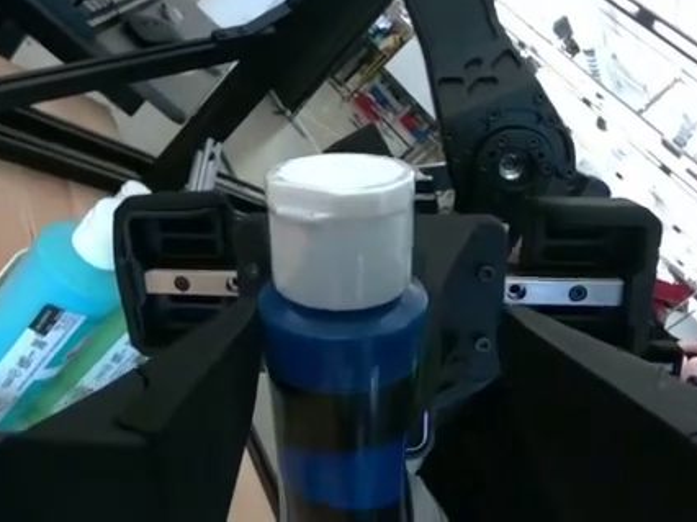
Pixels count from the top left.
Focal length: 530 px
### Suppose the blue bottle seen at column 54, row 300 is pushed on its right side, camera view. Does it slide toward the white cap seen at column 341, row 195?
No.

### If something were placed exactly halfway between the green bottle seen at column 108, row 357 and the white cap seen at column 341, row 195, would it appear to the right of the green bottle seen at column 108, row 357?
Yes.

### Which side of the blue bottle seen at column 54, row 300 do I nudge, right or left, so it ends up farther from the middle of the image?
Right.

### Which direction should the blue bottle seen at column 54, row 300 be pushed, away from the camera or toward the camera, so it ends up the same distance from the lens as the white cap seen at column 341, row 195?
Toward the camera.

### If the two objects were actually the same size, which would look smaller in the image, the white cap seen at column 341, row 195 or the green bottle seen at column 108, row 357?
The green bottle.

